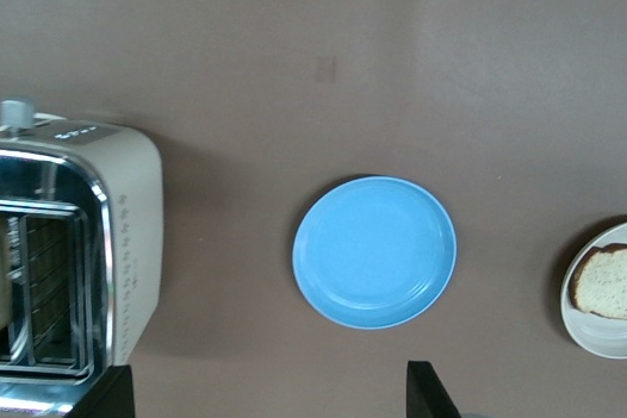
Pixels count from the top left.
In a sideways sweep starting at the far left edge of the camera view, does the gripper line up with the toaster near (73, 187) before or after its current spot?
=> before
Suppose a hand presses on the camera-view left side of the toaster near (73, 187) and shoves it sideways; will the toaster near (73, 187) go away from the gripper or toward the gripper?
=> toward the gripper
